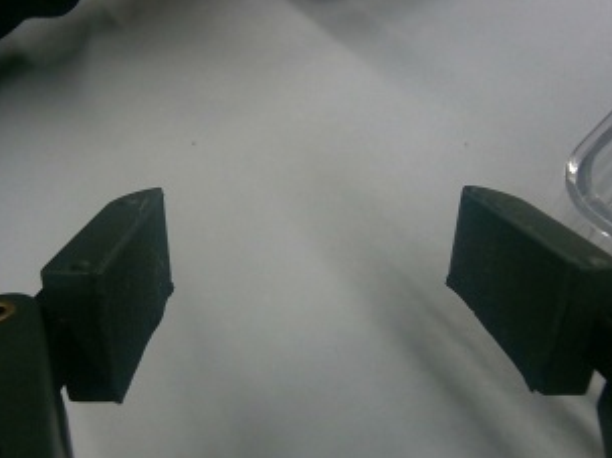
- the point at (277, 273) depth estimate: 16.0 cm
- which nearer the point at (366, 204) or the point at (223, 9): the point at (366, 204)
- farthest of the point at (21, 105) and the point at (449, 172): the point at (21, 105)
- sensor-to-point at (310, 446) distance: 13.5 cm
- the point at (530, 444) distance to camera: 12.3 cm
